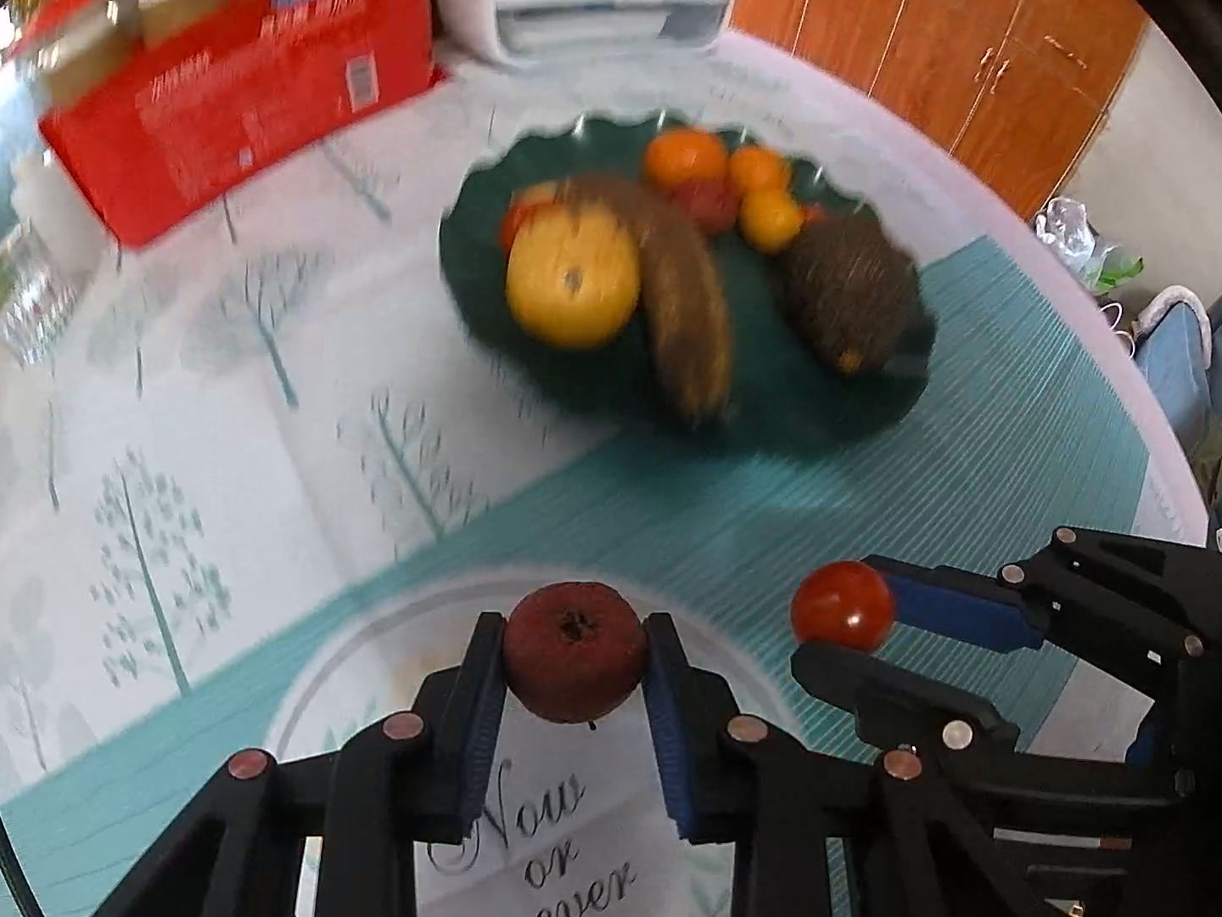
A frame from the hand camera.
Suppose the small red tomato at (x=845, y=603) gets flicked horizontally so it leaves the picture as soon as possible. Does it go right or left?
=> right
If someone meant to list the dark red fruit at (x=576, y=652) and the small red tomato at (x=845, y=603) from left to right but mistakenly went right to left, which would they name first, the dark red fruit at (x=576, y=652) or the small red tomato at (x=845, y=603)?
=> the small red tomato
